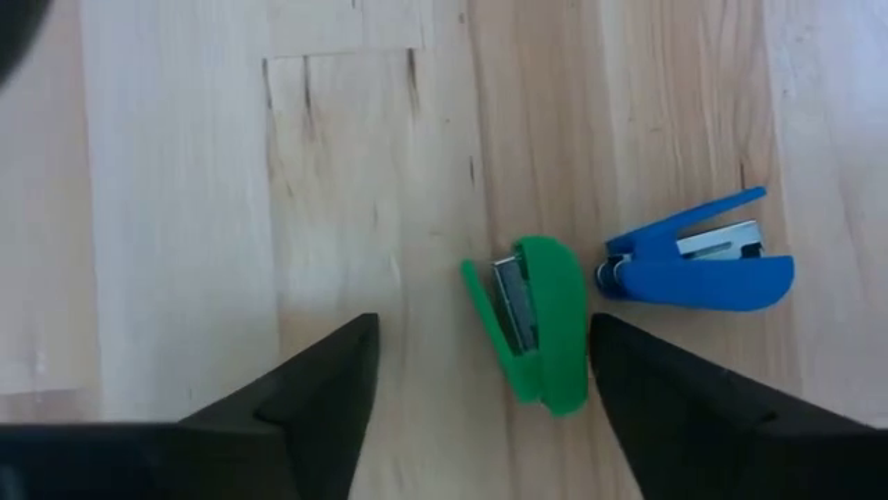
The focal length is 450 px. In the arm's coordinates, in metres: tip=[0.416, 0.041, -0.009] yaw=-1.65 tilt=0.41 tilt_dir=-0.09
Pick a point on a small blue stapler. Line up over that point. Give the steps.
Small blue stapler: pixel (701, 264)
Spot straight below the gripper: (488, 332)
Gap right in the picture ≈ 0.047 m
Gap up in the picture ≈ 0.016 m
Picture right, in the arm's axes = (cos(yaw), sin(yaw)) = (cos(-1.65), sin(-1.65)) = (-0.079, -0.997)
Picture up, in the arm's axes = (-sin(yaw), cos(yaw)) = (0.997, -0.079)
Move = gap right · picture right + gap up · picture up = 0.047 · (-0.079, -0.997) + 0.016 · (0.997, -0.079) = (0.012, -0.048) m
Goal = tip + move = (0.416, 0.041) + (0.012, -0.048) = (0.428, -0.007) m
Distance to move = √(0.012² + (-0.048)²) = 0.049 m
Already lined up (within 0.02 m)? 0.049 ≥ 0.02, so no
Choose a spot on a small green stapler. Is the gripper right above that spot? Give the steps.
Small green stapler: pixel (534, 322)
Spot straight below the gripper: (488, 332)
Gap right in the picture ≈ 0.010 m
Gap up in the picture ≈ 0.003 m
Picture right, in the arm's axes = (cos(yaw), sin(yaw)) = (cos(-1.65), sin(-1.65)) = (-0.079, -0.997)
Picture up, in the arm's axes = (-sin(yaw), cos(yaw)) = (0.997, -0.079)
Move = gap right · picture right + gap up · picture up = 0.010 · (-0.079, -0.997) + 0.003 · (0.997, -0.079) = (0.002, -0.010) m
Goal = tip + move = (0.416, 0.041) + (0.002, -0.010) = (0.418, 0.031) m
Distance to move = √(0.002² + (-0.010)²) = 0.010 m
Lined up (within 0.02 m)? 0.010 < 0.02, so yes
